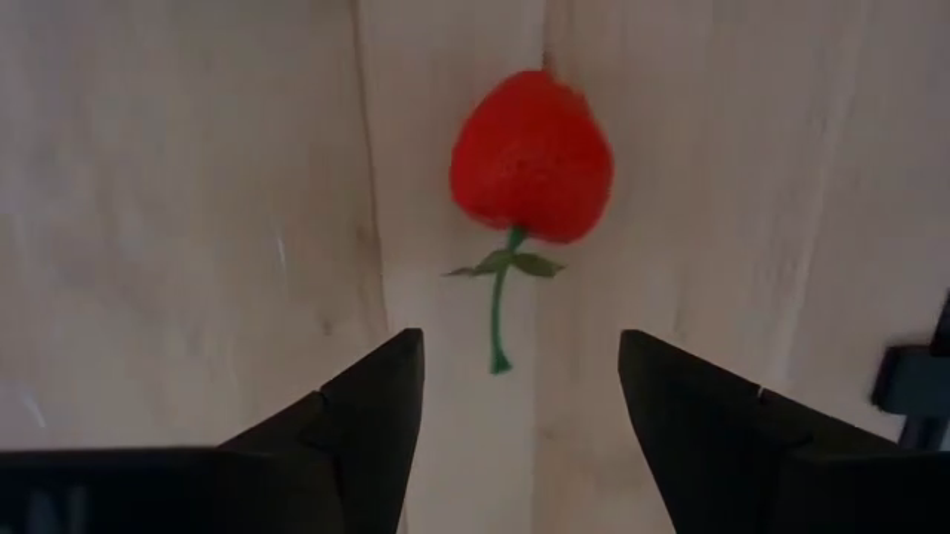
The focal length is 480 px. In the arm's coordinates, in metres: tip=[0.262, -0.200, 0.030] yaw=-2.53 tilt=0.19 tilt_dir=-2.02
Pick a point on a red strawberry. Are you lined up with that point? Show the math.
Red strawberry: at (532, 162)
Going straight down, the gripper lands at: (488, 296)
Offset right in the picture ≈ 0.005 m
Offset up in the picture ≈ 0.042 m
Picture right, in the arm's axes = (cos(yaw), sin(yaw)) = (cos(-2.53), sin(-2.53)) = (-0.819, -0.574)
Picture up, in the arm's axes = (-sin(yaw), cos(yaw)) = (0.574, -0.819)
Move = offset right · picture right + offset up · picture up = 0.005 · (-0.819, -0.574) + 0.042 · (0.574, -0.819) = (0.020, -0.037) m
Target = tip + move = (0.262, -0.200) + (0.020, -0.037) = (0.282, -0.237) m
Distance to move = √(0.020² + (-0.037)²) = 0.042 m
Lined up (within 0.02 m)? 0.042 ≥ 0.02, so no
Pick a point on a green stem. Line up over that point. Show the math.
Green stem: at (515, 236)
Going straight down, the gripper lands at: (488, 296)
Offset right in the picture ≈ 0.003 m
Offset up in the picture ≈ 0.024 m
Picture right, in the arm's axes = (cos(yaw), sin(yaw)) = (cos(-2.53), sin(-2.53)) = (-0.819, -0.574)
Picture up, in the arm's axes = (-sin(yaw), cos(yaw)) = (0.574, -0.819)
Move = offset right · picture right + offset up · picture up = 0.003 · (-0.819, -0.574) + 0.024 · (0.574, -0.819) = (0.011, -0.021) m
Target = tip + move = (0.262, -0.200) + (0.011, -0.021) = (0.273, -0.221) m
Distance to move = √(0.011² + (-0.021)²) = 0.024 m
Lined up before moving (within 0.02 m)? 0.024 ≥ 0.02, so no
